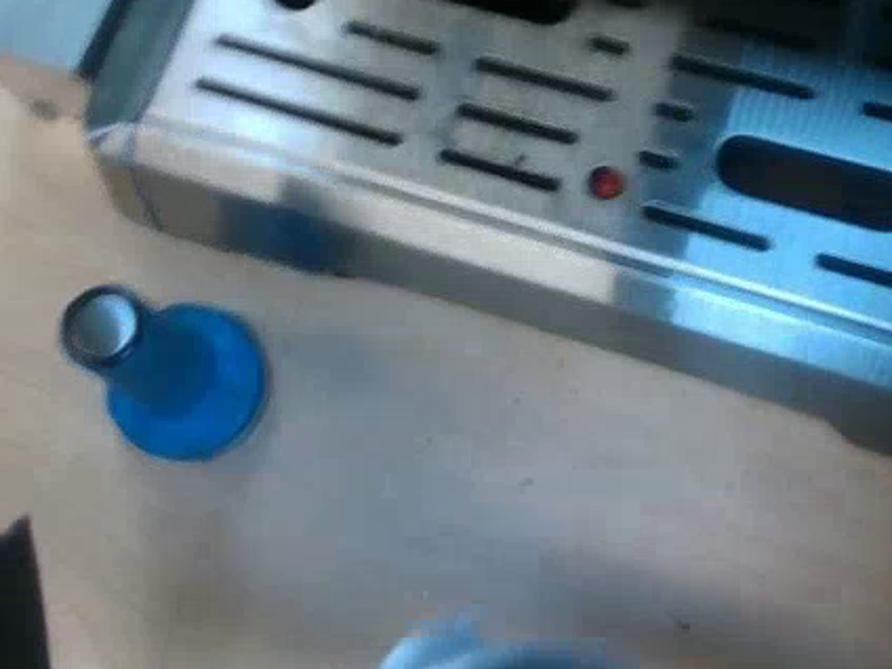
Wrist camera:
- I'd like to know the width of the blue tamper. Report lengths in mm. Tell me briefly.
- A gripper closing on the blue tamper needs an opening of about 46 millimetres.
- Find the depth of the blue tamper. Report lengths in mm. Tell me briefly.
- The range from the camera to the blue tamper is 371 millimetres.
